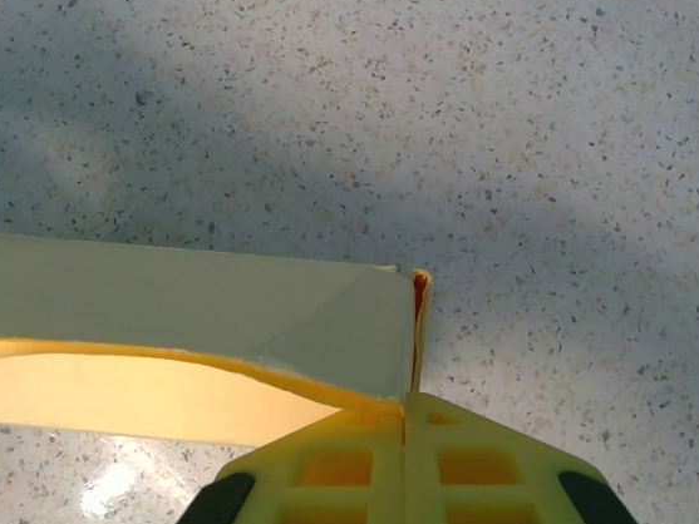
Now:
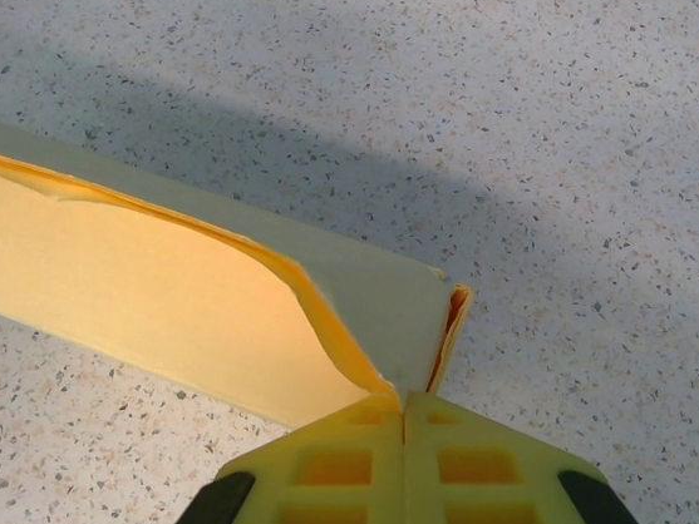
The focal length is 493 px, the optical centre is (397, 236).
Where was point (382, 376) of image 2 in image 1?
moved
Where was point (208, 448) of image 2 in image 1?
[184, 456]
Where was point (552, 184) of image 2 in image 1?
[606, 285]
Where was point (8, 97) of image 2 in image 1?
[70, 35]
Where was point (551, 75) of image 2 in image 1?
[652, 151]
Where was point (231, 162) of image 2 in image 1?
[271, 167]
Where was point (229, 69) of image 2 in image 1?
[294, 55]
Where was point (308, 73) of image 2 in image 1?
[376, 81]
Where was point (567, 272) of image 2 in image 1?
[587, 389]
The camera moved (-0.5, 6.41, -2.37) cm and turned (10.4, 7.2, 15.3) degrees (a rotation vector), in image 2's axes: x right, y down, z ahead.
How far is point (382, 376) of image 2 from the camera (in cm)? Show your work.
In image 1: it moved, so can't triangulate
Estimated depth ≈ 8.7 cm
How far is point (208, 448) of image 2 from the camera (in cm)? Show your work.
In image 1: (184, 456)
Lens distortion: small
Corrected for the turn = (184, 456) rotated by (-10.4, -7.2, -15.3) degrees = (168, 662)
Shift in y = 662 − 448 = 214 px
Pixels from centre = 662 − 236 = 426 px
Depth = (focal length × move down − pixels from centre × move ahead) ÷ shift = (493 × 6.41 − 426 × (-2.37)) ÷ 214 = (3160.13 − (-1009.62)) ÷ 214 = 4169.75 ÷ 214 = 19.5 cm
